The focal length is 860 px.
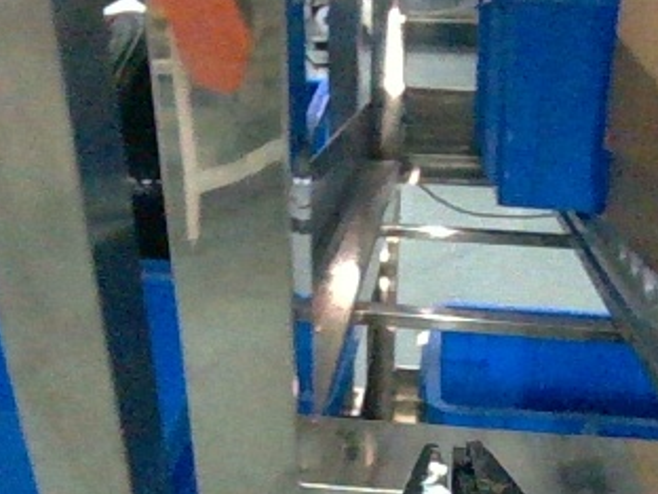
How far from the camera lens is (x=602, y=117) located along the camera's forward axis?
65.4cm

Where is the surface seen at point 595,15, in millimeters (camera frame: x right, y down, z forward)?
(197, -170, 626)

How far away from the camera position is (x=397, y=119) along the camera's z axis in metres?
0.992

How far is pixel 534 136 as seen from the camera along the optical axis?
677mm

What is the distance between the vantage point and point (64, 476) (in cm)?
30.4

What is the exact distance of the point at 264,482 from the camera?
0.924 ft

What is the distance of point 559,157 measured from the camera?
26.61 inches

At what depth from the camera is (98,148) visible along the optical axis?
261 millimetres

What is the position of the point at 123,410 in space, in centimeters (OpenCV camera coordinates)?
(-7.0, 5.6, 29.3)

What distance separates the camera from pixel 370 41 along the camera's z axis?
0.960 meters

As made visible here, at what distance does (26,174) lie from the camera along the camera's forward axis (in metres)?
0.251

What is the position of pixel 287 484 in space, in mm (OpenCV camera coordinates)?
(-13, 79, 282)
